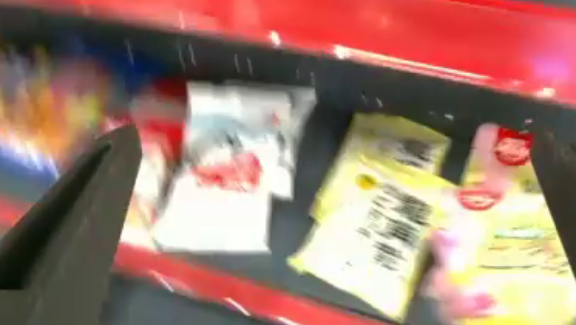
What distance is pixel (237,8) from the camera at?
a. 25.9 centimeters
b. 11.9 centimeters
a.
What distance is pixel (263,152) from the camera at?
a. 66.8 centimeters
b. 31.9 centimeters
a.
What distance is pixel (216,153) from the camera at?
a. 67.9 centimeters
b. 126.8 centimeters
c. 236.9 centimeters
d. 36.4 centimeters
a.
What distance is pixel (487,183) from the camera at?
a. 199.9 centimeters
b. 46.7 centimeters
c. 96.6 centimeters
b.
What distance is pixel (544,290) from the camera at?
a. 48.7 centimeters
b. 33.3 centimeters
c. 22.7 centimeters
a.
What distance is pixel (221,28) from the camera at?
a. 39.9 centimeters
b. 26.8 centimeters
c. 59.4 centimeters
b.
